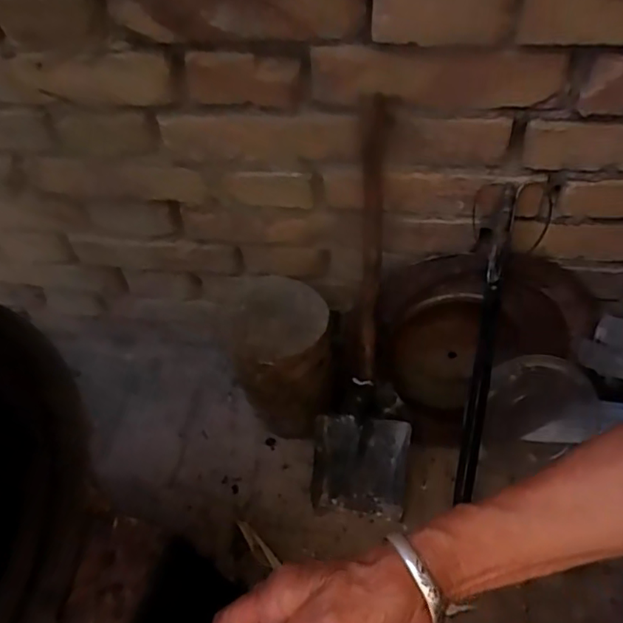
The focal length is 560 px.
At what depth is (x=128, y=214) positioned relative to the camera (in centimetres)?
69.5

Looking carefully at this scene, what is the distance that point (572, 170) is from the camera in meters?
0.542

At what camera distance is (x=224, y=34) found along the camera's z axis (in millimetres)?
496

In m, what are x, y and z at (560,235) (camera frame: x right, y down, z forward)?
(0.270, -0.083, 0.602)

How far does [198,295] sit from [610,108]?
1.785 feet

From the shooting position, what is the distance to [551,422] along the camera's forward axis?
73.4 cm

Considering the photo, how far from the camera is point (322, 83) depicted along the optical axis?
52.0 cm

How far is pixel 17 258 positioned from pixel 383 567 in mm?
706

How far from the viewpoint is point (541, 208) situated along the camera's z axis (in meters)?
0.584

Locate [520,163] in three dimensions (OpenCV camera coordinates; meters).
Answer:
(0.206, -0.146, 0.548)

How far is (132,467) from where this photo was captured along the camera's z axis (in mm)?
801

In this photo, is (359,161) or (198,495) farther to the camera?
(198,495)

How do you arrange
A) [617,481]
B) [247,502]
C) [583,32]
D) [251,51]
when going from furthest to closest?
[247,502], [251,51], [583,32], [617,481]

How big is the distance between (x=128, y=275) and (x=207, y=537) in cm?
36.9

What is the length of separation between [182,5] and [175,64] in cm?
5.8

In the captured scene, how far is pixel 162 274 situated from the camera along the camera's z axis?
2.539 ft

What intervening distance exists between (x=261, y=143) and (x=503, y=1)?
25.9 centimetres

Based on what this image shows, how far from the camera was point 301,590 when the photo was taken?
0.309m

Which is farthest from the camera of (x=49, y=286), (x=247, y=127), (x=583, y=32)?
(x=49, y=286)

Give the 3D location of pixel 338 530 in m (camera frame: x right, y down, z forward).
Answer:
(0.035, 0.282, 0.716)

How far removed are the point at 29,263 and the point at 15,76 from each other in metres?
0.314

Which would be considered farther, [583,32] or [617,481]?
[583,32]

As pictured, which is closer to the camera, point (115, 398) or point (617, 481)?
point (617, 481)
